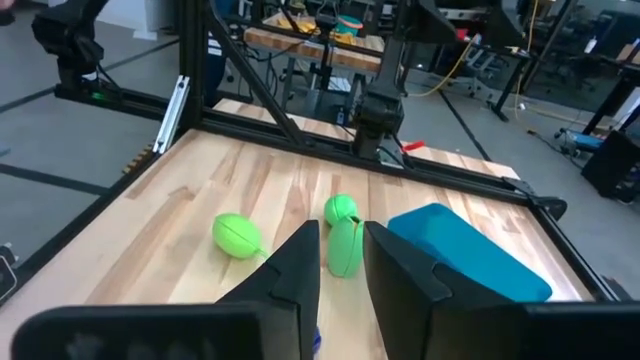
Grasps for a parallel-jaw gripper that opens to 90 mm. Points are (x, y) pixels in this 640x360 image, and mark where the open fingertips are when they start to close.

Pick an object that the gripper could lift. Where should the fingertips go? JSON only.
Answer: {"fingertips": [[206, 245], [266, 243]]}

